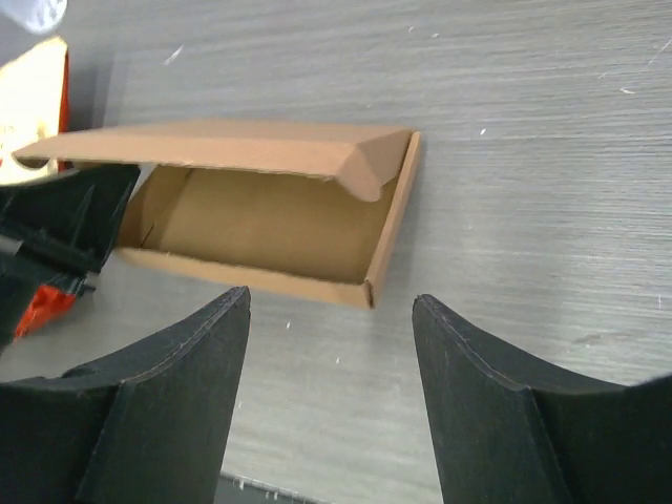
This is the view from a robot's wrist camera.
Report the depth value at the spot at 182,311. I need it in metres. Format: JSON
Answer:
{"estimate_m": 0.363}
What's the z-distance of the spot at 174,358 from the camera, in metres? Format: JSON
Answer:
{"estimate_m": 0.085}
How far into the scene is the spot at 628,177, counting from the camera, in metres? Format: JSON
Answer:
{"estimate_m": 0.268}
